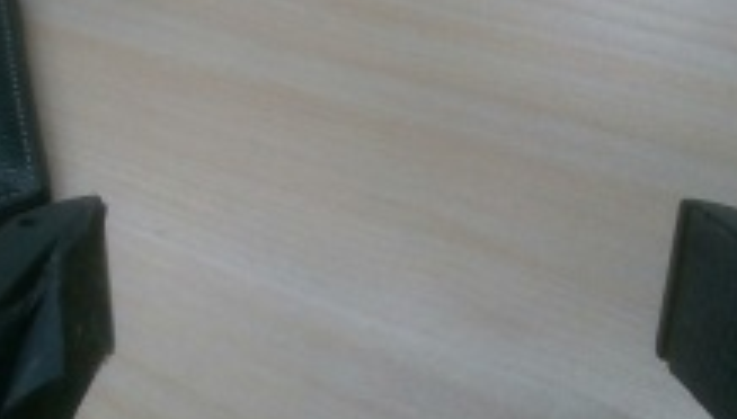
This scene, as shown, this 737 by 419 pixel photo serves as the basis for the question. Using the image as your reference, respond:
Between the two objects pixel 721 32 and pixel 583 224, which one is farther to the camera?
pixel 721 32

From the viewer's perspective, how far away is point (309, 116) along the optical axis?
180 millimetres

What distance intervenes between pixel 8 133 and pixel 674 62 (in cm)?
15.9

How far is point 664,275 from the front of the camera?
0.475ft

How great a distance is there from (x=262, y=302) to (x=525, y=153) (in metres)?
0.07

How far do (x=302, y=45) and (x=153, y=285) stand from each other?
0.07 meters

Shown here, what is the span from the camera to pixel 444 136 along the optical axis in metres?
0.17

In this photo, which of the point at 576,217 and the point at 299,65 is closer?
the point at 576,217

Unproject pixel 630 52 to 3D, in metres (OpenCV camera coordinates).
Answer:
(0.061, -0.037, 0.175)

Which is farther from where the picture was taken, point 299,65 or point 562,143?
point 299,65

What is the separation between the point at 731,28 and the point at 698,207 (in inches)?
3.97

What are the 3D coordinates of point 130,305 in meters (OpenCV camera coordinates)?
(-0.053, 0.021, 0.159)

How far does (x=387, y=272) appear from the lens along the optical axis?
0.15 m

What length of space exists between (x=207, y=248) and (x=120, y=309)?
0.02 meters

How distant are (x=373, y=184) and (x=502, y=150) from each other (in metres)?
0.03

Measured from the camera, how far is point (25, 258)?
0.08m

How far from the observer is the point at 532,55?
179 mm

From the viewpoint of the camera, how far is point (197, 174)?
176 mm

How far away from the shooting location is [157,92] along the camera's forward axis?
0.19 m

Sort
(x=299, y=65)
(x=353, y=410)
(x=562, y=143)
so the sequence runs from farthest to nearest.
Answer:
(x=299, y=65) → (x=562, y=143) → (x=353, y=410)

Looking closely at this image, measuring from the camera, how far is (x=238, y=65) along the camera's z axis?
0.634 feet

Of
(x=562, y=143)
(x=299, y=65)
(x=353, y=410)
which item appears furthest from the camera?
(x=299, y=65)

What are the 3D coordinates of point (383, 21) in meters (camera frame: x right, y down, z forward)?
(0.004, -0.050, 0.193)
